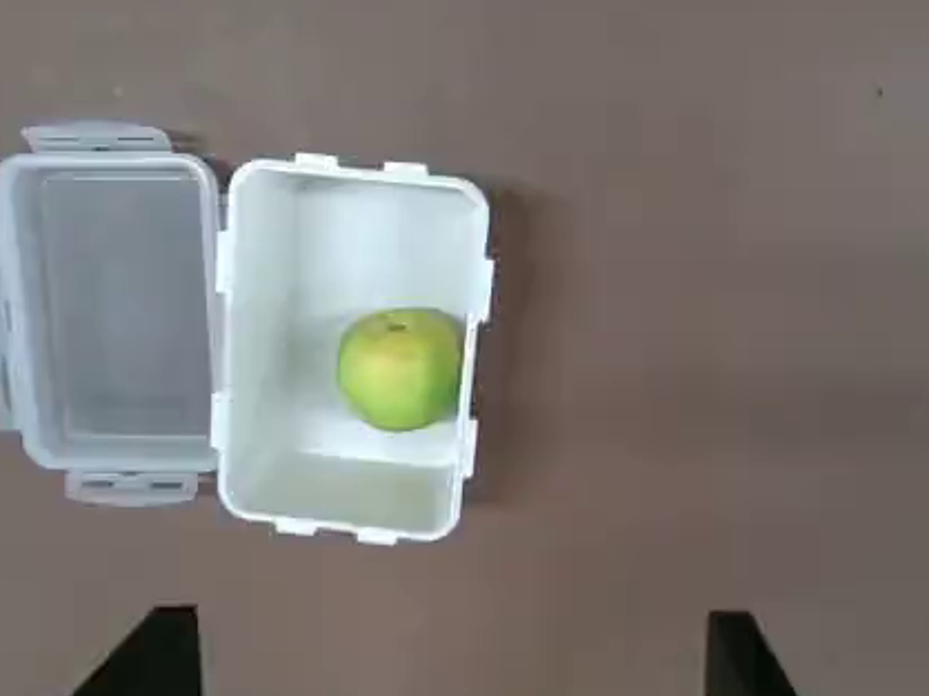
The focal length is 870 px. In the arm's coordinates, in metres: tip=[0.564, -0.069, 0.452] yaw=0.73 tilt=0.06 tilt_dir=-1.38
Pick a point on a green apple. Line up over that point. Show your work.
Green apple: at (401, 368)
Where the gripper would land: (521, 304)
Error right in the image ≈ -0.068 m
Error up in the image ≈ -0.024 m
Image right, in the arm's axes = (cos(yaw), sin(yaw)) = (cos(0.73), sin(0.73)) = (0.745, 0.667)
Image up, in the arm's axes = (-sin(yaw), cos(yaw)) = (-0.667, 0.745)
Move = error right × image right + error up × image up = -0.068 × (0.745, 0.667) + (-0.024) × (-0.667, 0.745) = (-0.035, -0.063) m
New position = tip + move = (0.564, -0.069) + (-0.035, -0.063) = (0.529, -0.132) m
Distance to move = √((-0.035)² + (-0.063)²) = 0.072 m
Lined up before the move (within 0.02 m)? 0.072 ≥ 0.02, so no
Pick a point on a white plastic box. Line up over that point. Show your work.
White plastic box: at (356, 492)
Where the gripper would land: (521, 304)
Error right in the image ≈ -0.110 m
Error up in the image ≈ -0.122 m
Image right, in the arm's axes = (cos(yaw), sin(yaw)) = (cos(0.73), sin(0.73)) = (0.745, 0.667)
Image up, in the arm's axes = (-sin(yaw), cos(yaw)) = (-0.667, 0.745)
Move = error right × image right + error up × image up = -0.110 × (0.745, 0.667) + (-0.122) × (-0.667, 0.745) = (-0.001, -0.164) m
New position = tip + move = (0.564, -0.069) + (-0.001, -0.164) = (0.563, -0.233) m
Distance to move = √((-0.001)² + (-0.164)²) = 0.164 m
Lined up before the move (within 0.02 m)? 0.164 ≥ 0.02, so no
